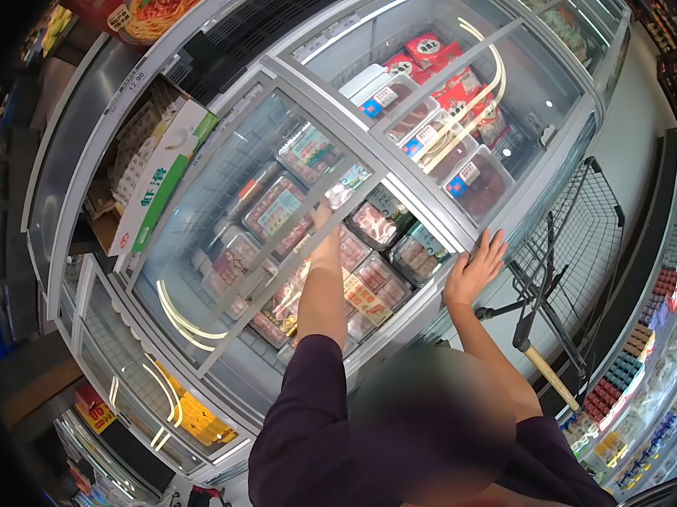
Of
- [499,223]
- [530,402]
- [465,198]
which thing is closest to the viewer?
[530,402]

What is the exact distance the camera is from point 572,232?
830mm

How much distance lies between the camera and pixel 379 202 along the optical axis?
2.423 feet

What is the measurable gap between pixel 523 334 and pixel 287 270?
508 mm

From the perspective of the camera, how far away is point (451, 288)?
46.4cm

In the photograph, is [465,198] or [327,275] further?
[465,198]

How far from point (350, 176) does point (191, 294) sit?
637 mm

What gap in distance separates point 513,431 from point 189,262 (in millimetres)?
959

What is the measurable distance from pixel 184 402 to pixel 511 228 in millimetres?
1338

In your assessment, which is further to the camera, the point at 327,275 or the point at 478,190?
the point at 478,190

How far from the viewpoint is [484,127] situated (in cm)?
76.4

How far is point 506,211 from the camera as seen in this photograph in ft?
1.529

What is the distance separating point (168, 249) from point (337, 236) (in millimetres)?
517

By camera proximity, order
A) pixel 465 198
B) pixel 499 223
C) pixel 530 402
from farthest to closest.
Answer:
1. pixel 465 198
2. pixel 499 223
3. pixel 530 402

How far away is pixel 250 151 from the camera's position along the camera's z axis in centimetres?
69.4

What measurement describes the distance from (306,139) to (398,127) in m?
0.280

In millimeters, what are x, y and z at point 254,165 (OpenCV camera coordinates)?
(-261, -268, 735)

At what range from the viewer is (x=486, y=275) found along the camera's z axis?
466 mm

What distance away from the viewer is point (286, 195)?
0.759m

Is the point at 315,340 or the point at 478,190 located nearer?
the point at 315,340

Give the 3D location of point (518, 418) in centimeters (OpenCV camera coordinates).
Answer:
(23.0, 22.2, 22.6)

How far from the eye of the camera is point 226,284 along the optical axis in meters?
0.766

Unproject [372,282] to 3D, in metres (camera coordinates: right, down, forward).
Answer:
(0.100, 0.088, 0.766)
